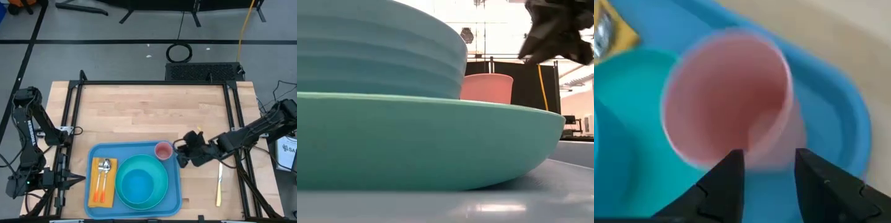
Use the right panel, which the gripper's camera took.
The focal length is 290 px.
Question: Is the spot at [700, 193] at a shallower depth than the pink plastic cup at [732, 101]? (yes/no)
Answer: Yes

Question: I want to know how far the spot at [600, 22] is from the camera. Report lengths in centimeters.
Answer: 40.5 cm or so.

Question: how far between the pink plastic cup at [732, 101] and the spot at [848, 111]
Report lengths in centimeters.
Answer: It's about 9.2 cm.

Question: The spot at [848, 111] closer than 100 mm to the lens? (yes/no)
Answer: No

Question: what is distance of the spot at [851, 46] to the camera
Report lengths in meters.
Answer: The depth is 0.256 m.

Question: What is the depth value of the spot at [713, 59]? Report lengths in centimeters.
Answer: Roughly 18.6 cm.

